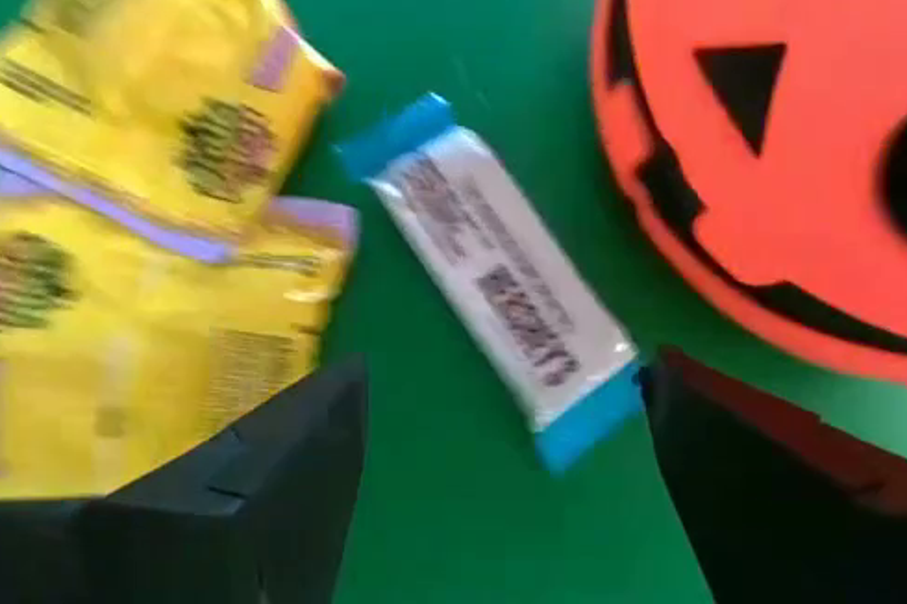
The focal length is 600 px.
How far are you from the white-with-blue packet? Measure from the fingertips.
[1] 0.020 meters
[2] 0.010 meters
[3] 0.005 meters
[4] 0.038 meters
4
